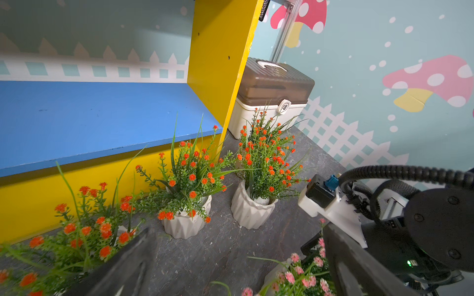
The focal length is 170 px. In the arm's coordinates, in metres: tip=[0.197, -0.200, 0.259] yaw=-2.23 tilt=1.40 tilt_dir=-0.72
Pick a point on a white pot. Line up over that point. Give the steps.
White pot: at (250, 213)
Spot straight below the gripper: (206, 292)
Offset right in the picture ~ 0.083 m
Offset up in the picture ~ 0.140 m
Picture right, in the arm's axes = (cos(yaw), sin(yaw)) = (cos(-2.23), sin(-2.23)) = (-0.612, -0.790)
Picture up, in the arm's axes = (-sin(yaw), cos(yaw)) = (0.790, -0.612)
Move = offset right * picture right + offset up * picture up = 0.083 * (-0.612, -0.790) + 0.140 * (0.790, -0.612) = (0.060, -0.151) m
Target = tip + move = (0.197, -0.200) + (0.060, -0.151) = (0.257, -0.351) m
Length of the move = sqrt(0.060**2 + (-0.151)**2) = 0.162 m
Lined up before the move (within 0.02 m)? 0.162 >= 0.02, so no
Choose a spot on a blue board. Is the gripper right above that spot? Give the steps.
Blue board: at (68, 122)
Spot straight below the gripper: (206, 292)
Offset right in the picture ~ -0.240 m
Offset up in the picture ~ 0.172 m
Picture right, in the arm's axes = (cos(yaw), sin(yaw)) = (cos(-2.23), sin(-2.23)) = (-0.612, -0.790)
Picture up, in the arm's axes = (-sin(yaw), cos(yaw)) = (0.790, -0.612)
Move = offset right * picture right + offset up * picture up = -0.240 * (-0.612, -0.790) + 0.172 * (0.790, -0.612) = (0.283, 0.084) m
Target = tip + move = (0.197, -0.200) + (0.283, 0.084) = (0.480, -0.116) m
Length of the move = sqrt(0.283**2 + 0.084**2) = 0.295 m
Lined up (within 0.02 m)? 0.295 >= 0.02, so no
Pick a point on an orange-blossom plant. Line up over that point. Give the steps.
Orange-blossom plant: at (63, 256)
Spot straight below the gripper: (206, 292)
Offset right in the picture ~ -0.127 m
Offset up in the picture ~ 0.012 m
Picture right, in the arm's axes = (cos(yaw), sin(yaw)) = (cos(-2.23), sin(-2.23)) = (-0.612, -0.790)
Picture up, in the arm's axes = (-sin(yaw), cos(yaw)) = (0.790, -0.612)
Move = offset right * picture right + offset up * picture up = -0.127 * (-0.612, -0.790) + 0.012 * (0.790, -0.612) = (0.087, 0.093) m
Target = tip + move = (0.197, -0.200) + (0.087, 0.093) = (0.284, -0.107) m
Length of the move = sqrt(0.087**2 + 0.093**2) = 0.127 m
Lined up before the move (within 0.02 m)? 0.127 >= 0.02, so no
